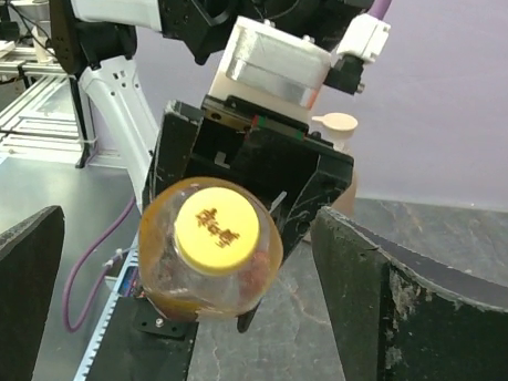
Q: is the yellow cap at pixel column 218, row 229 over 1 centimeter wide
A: Yes
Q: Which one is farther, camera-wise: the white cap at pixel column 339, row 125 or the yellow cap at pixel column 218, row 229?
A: white cap
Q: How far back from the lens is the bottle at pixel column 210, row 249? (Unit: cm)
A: 15.0
